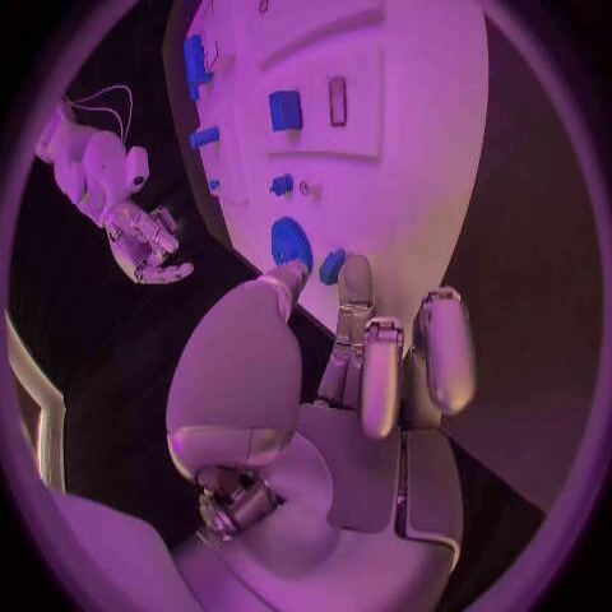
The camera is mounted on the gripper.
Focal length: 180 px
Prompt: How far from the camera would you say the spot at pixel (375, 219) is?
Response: around 13.4cm

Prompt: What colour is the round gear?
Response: Blue

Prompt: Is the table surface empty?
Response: No, there are several blue parts on it.

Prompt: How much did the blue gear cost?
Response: The photo doesn't show what the blue gear cost, so I can't tell.

